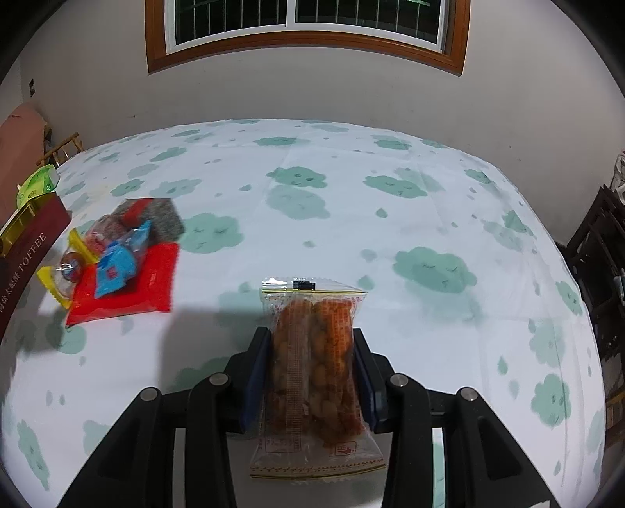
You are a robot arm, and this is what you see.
the spot at pixel (394, 285) rearward offset from the spot at pixel (143, 379) ... 5.1 centimetres
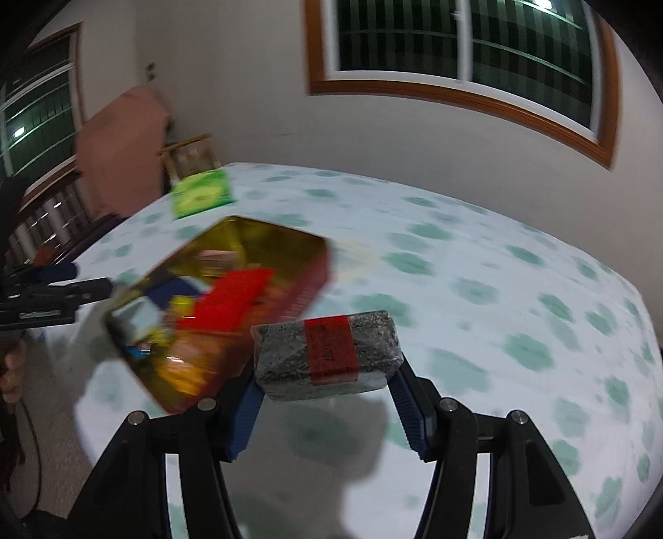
the spot at pixel (224, 119) rearward offset from the spot at pixel (419, 326) ... 115.1 centimetres
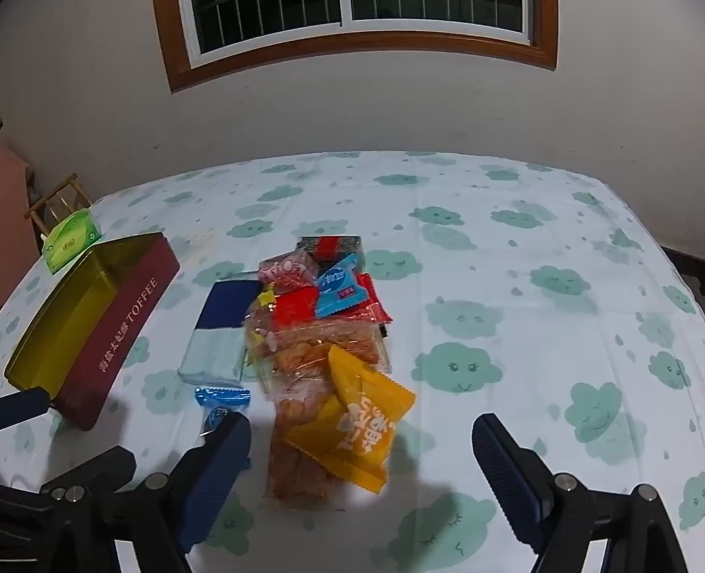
the spot at pixel (142, 134) rearward offset from the spot at pixel (480, 359) ... 96.9 centimetres
